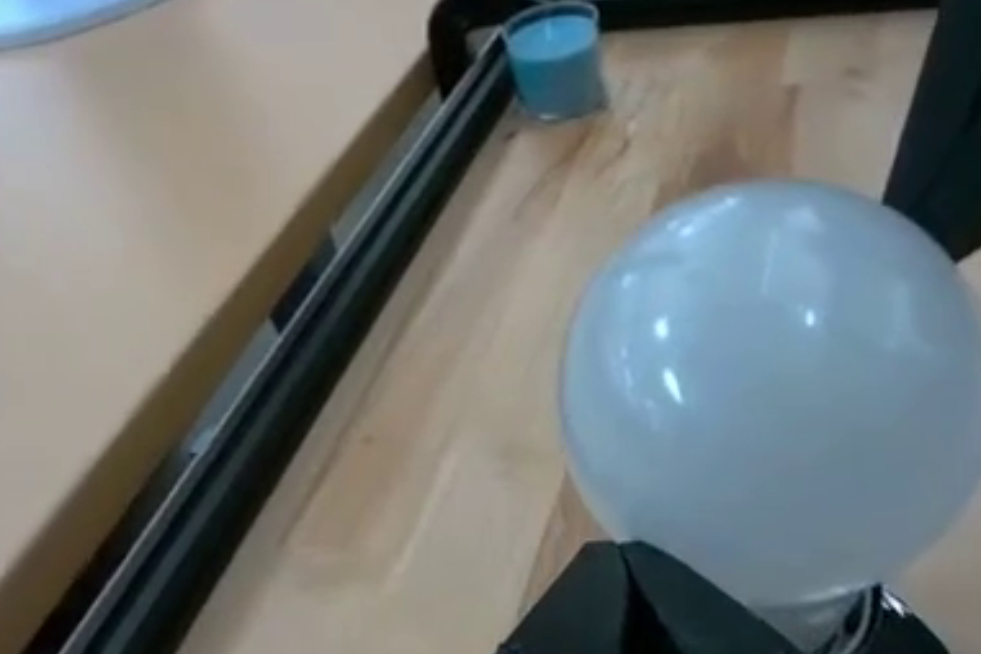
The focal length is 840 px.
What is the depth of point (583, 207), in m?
0.385
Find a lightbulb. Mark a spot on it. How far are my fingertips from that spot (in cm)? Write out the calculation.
Where the fingertips would meet: at (625, 578), depth ≈ 11.0 cm
Lightbulb: at (778, 384), depth ≈ 10.2 cm
Ahead = object depth − fingertip depth = 10.2 − 11.0 = -0.8 cm
Right of the fingertips ≈ 1.8 cm
Down from the fingertips ≈ -2.5 cm
Distance = √(ahead² + right² + down²) = √((-0.8)² + 1.8² + (-2.5)²) = 3.2 cm
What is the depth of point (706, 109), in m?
0.426
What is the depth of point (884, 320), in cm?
10.3
